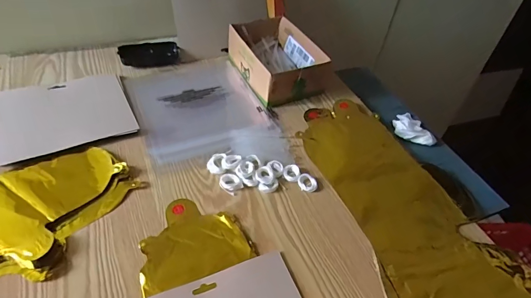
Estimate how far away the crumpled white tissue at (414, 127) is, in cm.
63.5
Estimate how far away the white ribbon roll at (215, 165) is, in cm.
52.4
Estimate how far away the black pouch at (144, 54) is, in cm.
73.2
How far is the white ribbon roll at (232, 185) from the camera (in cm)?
50.0
